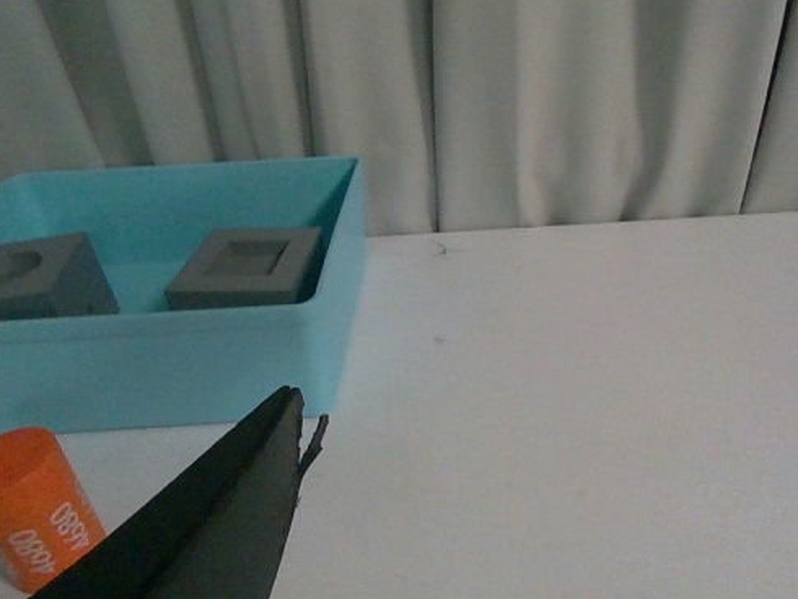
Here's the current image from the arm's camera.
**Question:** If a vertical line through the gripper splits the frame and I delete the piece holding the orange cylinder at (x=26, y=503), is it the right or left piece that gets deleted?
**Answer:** Left

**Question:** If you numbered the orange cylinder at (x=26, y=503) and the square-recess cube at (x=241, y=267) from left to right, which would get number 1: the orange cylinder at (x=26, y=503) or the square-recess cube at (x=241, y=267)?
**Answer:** The orange cylinder

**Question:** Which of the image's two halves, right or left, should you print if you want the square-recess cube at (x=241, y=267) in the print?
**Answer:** Left

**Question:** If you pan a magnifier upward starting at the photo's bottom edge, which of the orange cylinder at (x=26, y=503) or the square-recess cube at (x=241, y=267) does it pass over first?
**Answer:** The orange cylinder

